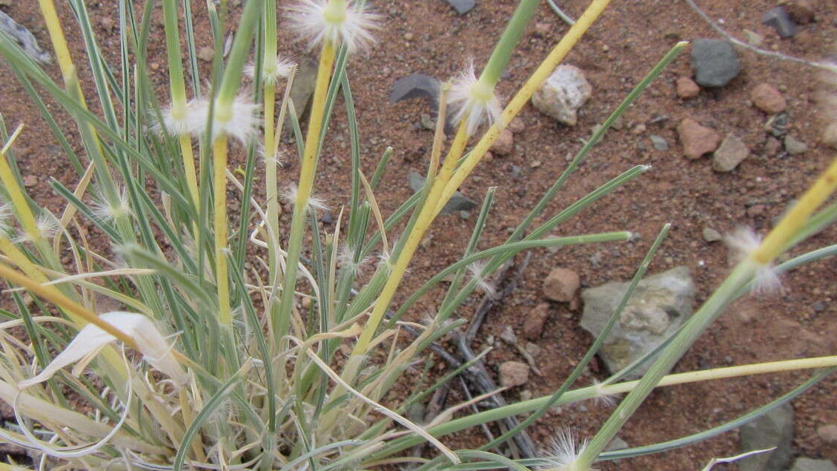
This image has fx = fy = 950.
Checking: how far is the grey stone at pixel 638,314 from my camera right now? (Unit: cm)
29.3 centimetres.
